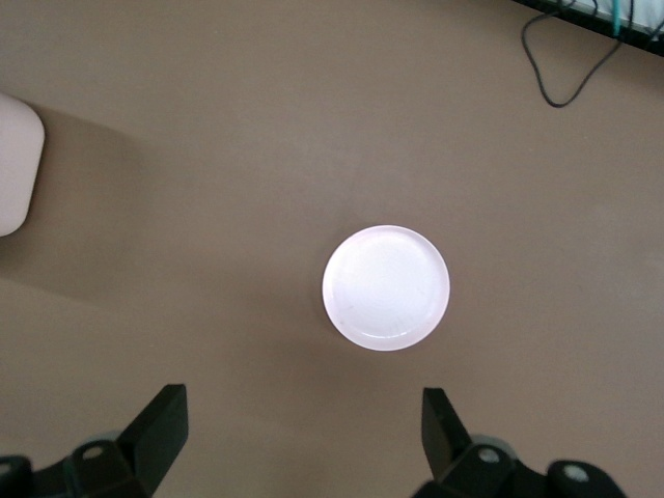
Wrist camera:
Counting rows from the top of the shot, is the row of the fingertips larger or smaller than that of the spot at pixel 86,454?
The row number is smaller for the fingertips.

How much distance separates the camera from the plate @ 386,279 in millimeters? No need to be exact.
Roughly 598 mm from the viewpoint.

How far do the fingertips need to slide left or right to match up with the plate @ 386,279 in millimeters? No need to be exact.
I'd say 92 mm to the right.

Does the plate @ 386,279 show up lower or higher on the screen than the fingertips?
The plate @ 386,279 is higher in the photo.

